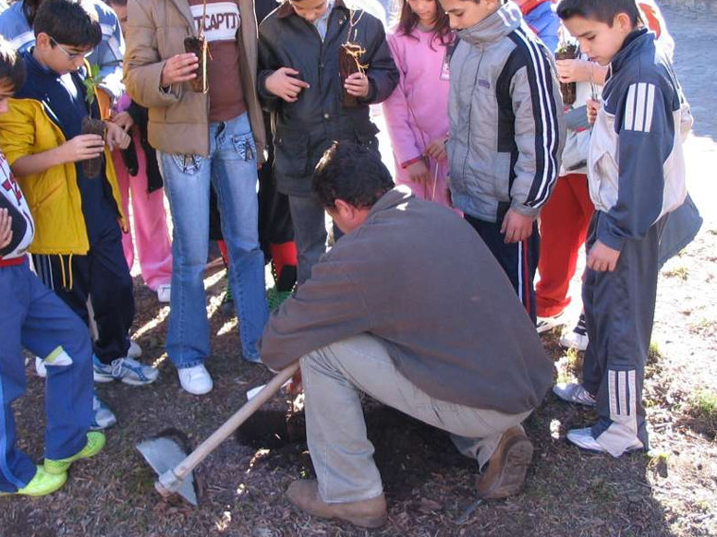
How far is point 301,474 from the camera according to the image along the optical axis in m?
3.42

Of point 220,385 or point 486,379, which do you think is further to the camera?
point 220,385

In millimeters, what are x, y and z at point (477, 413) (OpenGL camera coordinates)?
(397, -488, -2974)

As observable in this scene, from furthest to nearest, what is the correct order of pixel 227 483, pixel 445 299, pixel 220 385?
pixel 220 385
pixel 227 483
pixel 445 299

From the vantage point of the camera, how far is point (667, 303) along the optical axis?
4752 mm

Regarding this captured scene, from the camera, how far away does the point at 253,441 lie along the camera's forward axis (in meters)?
3.65

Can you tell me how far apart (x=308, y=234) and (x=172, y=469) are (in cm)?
134

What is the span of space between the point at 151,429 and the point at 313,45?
179 cm

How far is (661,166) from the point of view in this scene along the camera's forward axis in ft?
10.0

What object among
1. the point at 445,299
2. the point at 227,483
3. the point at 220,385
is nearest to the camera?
the point at 445,299

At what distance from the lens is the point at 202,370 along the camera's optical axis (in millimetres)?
3998

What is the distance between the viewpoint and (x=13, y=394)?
318 centimetres

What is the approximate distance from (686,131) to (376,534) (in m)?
1.89

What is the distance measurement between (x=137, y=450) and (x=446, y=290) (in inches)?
59.8

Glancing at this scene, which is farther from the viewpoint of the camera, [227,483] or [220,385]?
[220,385]

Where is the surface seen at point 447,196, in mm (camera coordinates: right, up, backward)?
(403, 329, -4016)

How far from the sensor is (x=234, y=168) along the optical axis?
151 inches

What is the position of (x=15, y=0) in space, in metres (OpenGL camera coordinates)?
(-1.56, 1.22, -3.96)

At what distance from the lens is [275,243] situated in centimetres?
476

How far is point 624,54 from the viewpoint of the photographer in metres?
3.10

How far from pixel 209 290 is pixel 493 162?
209 centimetres

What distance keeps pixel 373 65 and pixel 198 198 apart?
38.4 inches
